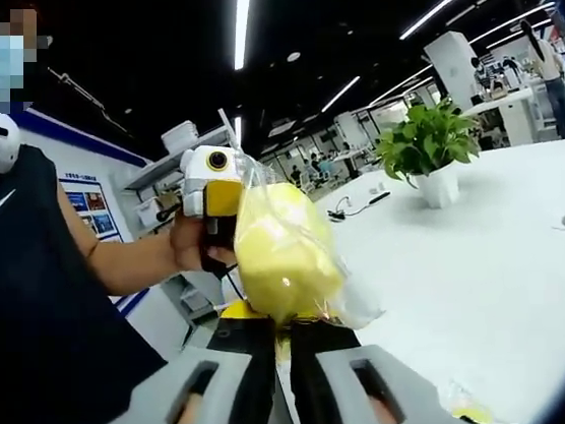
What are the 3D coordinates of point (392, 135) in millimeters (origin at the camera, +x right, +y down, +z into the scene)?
(336, -229, 561)

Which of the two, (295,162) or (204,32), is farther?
(295,162)

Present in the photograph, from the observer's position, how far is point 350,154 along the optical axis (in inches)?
220.21

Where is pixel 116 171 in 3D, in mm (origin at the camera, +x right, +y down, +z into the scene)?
(-2082, -478, 2054)

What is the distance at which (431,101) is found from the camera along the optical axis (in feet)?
14.106

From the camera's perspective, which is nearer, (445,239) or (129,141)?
(445,239)

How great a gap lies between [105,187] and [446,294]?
2.645m

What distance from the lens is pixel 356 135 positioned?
5.575 meters

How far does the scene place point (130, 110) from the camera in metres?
2.217

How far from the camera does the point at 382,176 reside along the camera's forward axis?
134.2 cm

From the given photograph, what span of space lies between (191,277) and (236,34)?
2370mm

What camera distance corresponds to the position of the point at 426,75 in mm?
3989

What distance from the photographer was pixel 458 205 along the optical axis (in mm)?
486

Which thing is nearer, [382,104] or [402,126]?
[402,126]

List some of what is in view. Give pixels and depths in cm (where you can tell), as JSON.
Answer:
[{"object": "white pot", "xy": [439, 184], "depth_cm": 51.5}, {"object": "dark cable", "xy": [338, 215]}, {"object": "leafy green plant", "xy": [427, 142], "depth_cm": 43.9}]

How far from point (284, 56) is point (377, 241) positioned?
3.434 meters

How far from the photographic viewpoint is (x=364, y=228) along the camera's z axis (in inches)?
30.08

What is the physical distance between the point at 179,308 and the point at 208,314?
0.365 metres
